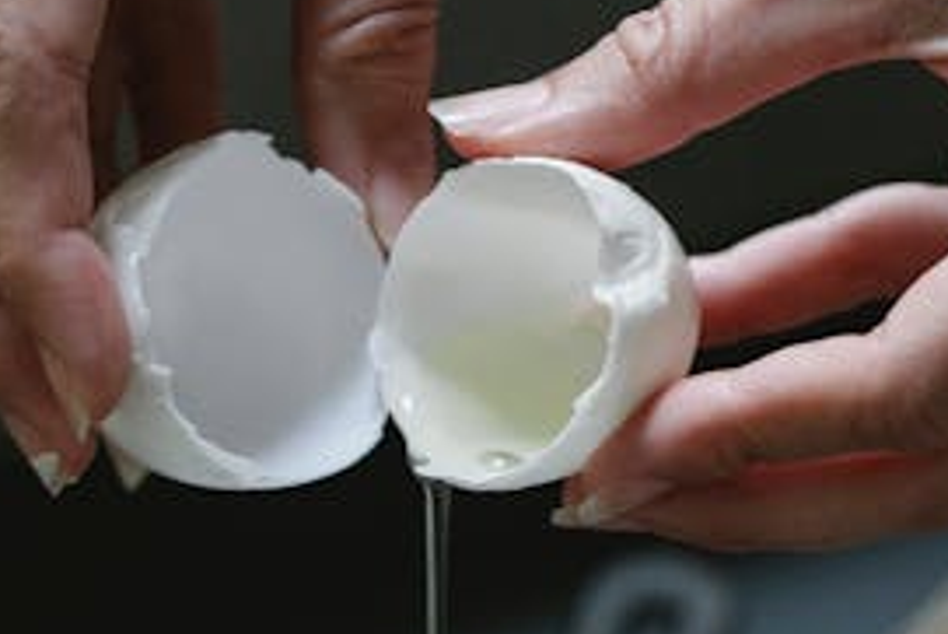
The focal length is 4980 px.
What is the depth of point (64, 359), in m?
0.61
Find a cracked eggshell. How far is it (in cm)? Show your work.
Location: (243, 317)
Opposite edges: (218, 138), (267, 485)
Size in pixels = √((267 − 218)² + (485 − 138)²) = 350 px
Actual size ≈ 4.5 cm
Depth = focal length × actual size ÷ size in pixels = 4980 × 4.5 ÷ 350 = 64.0 cm
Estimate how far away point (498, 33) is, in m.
0.90
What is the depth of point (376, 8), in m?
0.66
